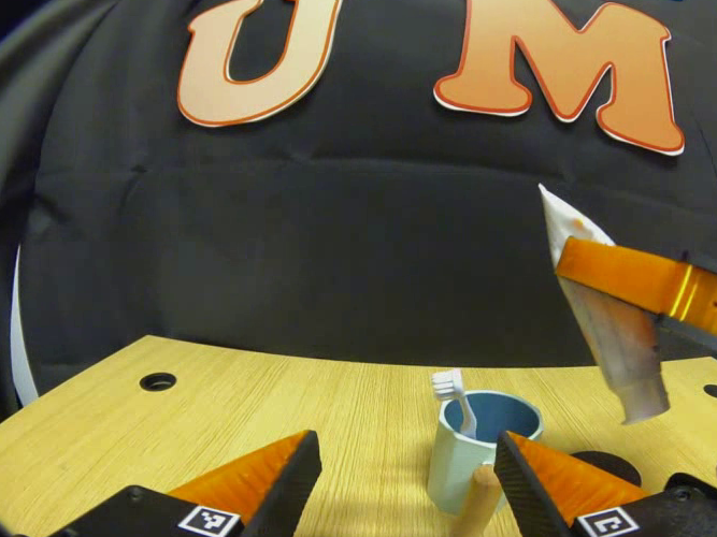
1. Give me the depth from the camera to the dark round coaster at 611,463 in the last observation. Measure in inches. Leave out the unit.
9.8
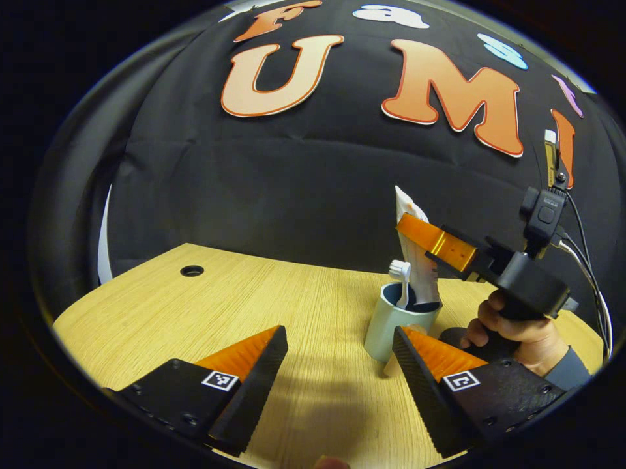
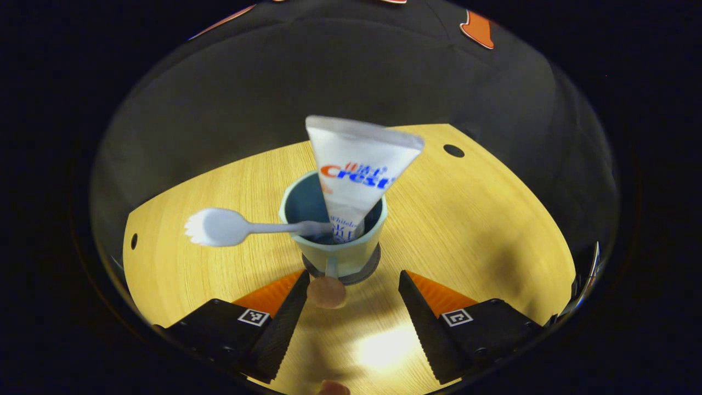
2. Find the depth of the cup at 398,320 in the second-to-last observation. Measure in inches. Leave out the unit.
8.3
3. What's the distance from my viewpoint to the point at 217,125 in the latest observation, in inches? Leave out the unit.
8.3
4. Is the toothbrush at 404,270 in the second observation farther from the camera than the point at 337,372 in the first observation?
no
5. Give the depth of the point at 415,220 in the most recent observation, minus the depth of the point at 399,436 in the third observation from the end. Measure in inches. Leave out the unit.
-5.2
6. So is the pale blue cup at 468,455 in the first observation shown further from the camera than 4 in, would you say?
yes
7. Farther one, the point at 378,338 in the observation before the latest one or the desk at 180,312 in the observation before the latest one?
desk at 180,312 in the observation before the latest one
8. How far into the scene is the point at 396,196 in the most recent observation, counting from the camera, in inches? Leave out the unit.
9.9
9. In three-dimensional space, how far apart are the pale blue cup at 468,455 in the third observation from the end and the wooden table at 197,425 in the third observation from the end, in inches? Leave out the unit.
13.0
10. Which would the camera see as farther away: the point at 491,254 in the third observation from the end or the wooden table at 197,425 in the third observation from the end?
point at 491,254 in the third observation from the end
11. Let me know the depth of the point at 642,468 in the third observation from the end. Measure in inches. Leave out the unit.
8.8
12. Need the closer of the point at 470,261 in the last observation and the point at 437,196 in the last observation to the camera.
point at 470,261 in the last observation
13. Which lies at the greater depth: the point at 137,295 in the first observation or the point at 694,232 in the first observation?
point at 137,295 in the first observation
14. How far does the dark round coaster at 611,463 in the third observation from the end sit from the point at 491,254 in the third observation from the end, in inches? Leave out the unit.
14.0
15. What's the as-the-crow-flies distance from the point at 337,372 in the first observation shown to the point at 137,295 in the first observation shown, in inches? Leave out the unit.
17.0
